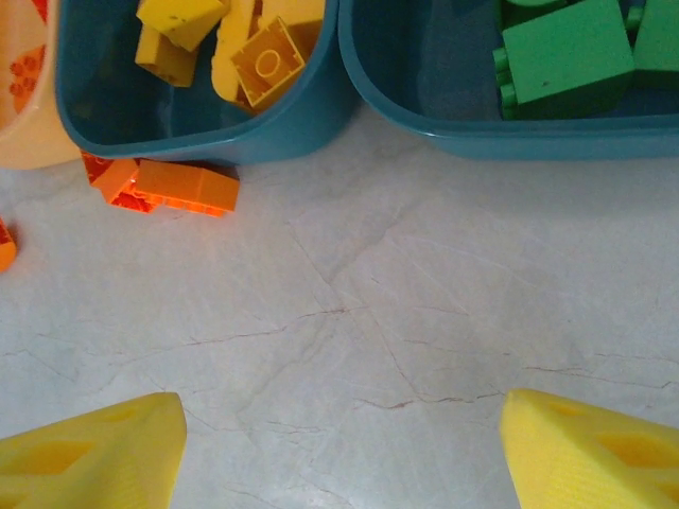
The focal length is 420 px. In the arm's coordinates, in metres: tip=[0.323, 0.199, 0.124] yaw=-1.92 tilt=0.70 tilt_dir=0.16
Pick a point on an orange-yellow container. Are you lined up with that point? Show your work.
Orange-yellow container: pixel (34, 138)
Spot straight below the gripper: (430, 360)
Gap right in the image: about -0.214 m
Gap up in the image: about 0.125 m
Image right, in the arm's axes = (cos(yaw), sin(yaw)) = (cos(-1.92), sin(-1.92)) = (-0.342, -0.940)
Image up, in the arm's axes = (-sin(yaw), cos(yaw)) = (0.940, -0.342)
Move = gap right * image right + gap up * image up = -0.214 * (-0.342, -0.940) + 0.125 * (0.940, -0.342) = (0.191, 0.158) m
Target = tip + move = (0.323, 0.199) + (0.191, 0.158) = (0.514, 0.357) m
Distance to move = sqrt(0.191^2 + 0.158^2) = 0.248 m
Lined up (within 0.02 m)? 0.248 >= 0.02, so no
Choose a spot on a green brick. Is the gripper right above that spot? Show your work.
Green brick: pixel (564, 64)
Spot straight below the gripper: (430, 360)
Gap right in the image: about 0.060 m
Gap up in the image: about 0.112 m
Image right, in the arm's axes = (cos(yaw), sin(yaw)) = (cos(-1.92), sin(-1.92)) = (-0.342, -0.940)
Image up, in the arm's axes = (-sin(yaw), cos(yaw)) = (0.940, -0.342)
Move = gap right * image right + gap up * image up = 0.060 * (-0.342, -0.940) + 0.112 * (0.940, -0.342) = (0.085, -0.095) m
Target = tip + move = (0.323, 0.199) + (0.085, -0.095) = (0.408, 0.104) m
Distance to move = sqrt(0.085^2 + (-0.095)^2) = 0.127 m
Lined up (within 0.02 m)? 0.127 >= 0.02, so no
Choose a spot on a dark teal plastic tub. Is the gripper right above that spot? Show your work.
Dark teal plastic tub: pixel (418, 55)
Spot straight below the gripper: (430, 360)
Gap right in the image: about 0.002 m
Gap up in the image: about 0.149 m
Image right, in the arm's axes = (cos(yaw), sin(yaw)) = (cos(-1.92), sin(-1.92)) = (-0.342, -0.940)
Image up, in the arm's axes = (-sin(yaw), cos(yaw)) = (0.940, -0.342)
Move = gap right * image right + gap up * image up = 0.002 * (-0.342, -0.940) + 0.149 * (0.940, -0.342) = (0.139, -0.053) m
Target = tip + move = (0.323, 0.199) + (0.139, -0.053) = (0.462, 0.146) m
Distance to move = sqrt(0.139^2 + (-0.053)^2) = 0.149 m
Lined up (within 0.02 m)? 0.149 >= 0.02, so no
